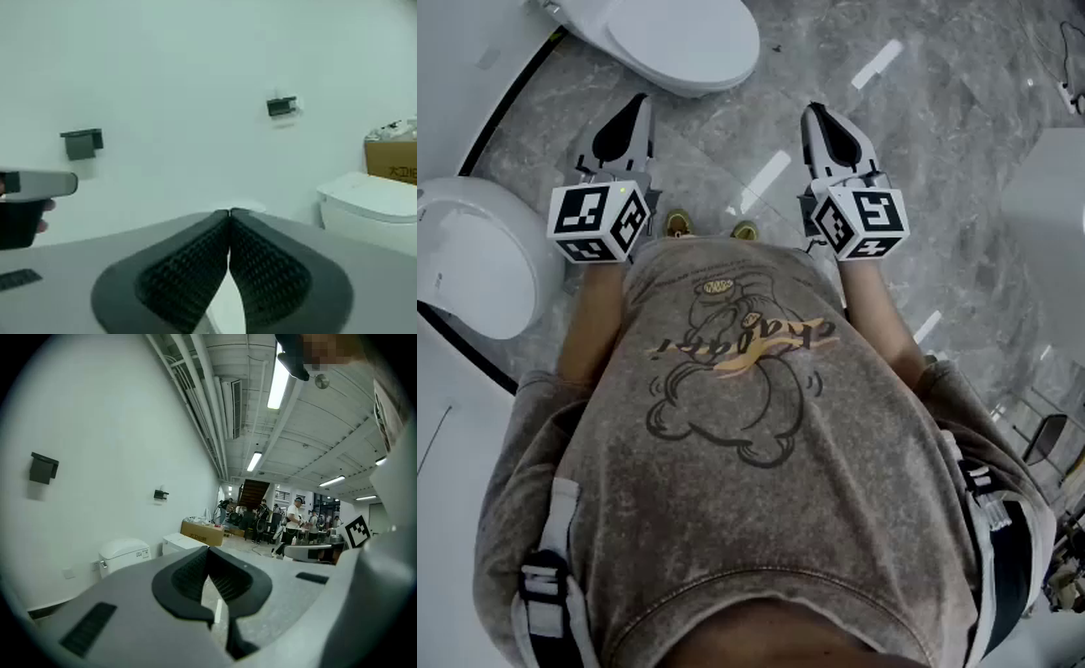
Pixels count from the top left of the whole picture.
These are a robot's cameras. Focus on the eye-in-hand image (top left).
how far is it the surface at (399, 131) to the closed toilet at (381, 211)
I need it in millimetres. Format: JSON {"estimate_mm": 1022}
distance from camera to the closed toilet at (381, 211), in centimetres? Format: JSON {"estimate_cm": 86.5}
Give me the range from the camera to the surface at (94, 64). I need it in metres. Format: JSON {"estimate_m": 0.974}
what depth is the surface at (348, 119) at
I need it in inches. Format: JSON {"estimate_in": 57.3}
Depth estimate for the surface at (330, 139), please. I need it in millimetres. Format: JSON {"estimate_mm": 1422}
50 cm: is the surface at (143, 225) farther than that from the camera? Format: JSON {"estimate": true}
